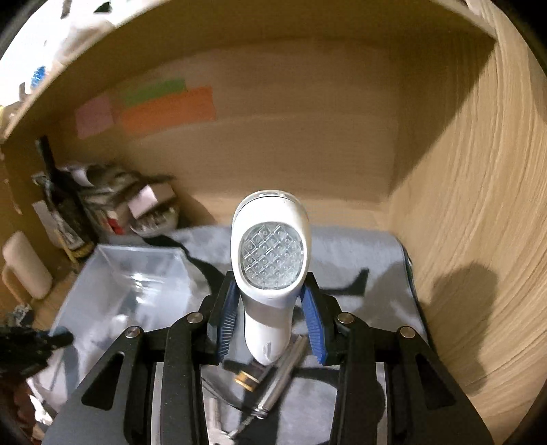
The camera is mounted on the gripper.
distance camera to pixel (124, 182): 342 mm
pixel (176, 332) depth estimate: 67 mm
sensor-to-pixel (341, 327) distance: 72 mm
